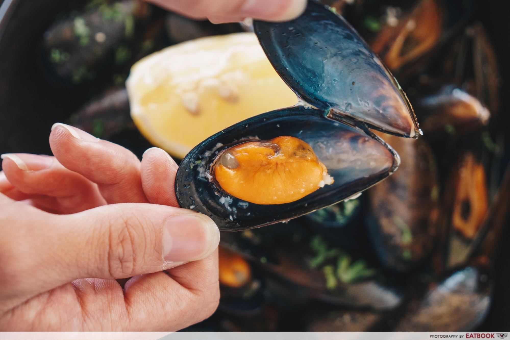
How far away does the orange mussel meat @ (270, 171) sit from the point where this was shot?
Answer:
About 115mm
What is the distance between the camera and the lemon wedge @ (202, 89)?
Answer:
About 172mm
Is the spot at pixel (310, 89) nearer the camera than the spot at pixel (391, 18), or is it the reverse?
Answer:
The spot at pixel (310, 89)
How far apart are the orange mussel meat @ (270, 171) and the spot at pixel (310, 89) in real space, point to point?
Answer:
About 24mm
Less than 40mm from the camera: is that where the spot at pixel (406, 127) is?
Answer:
No
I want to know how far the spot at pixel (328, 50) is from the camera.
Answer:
About 107mm
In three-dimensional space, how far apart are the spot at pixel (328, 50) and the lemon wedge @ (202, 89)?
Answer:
About 75mm
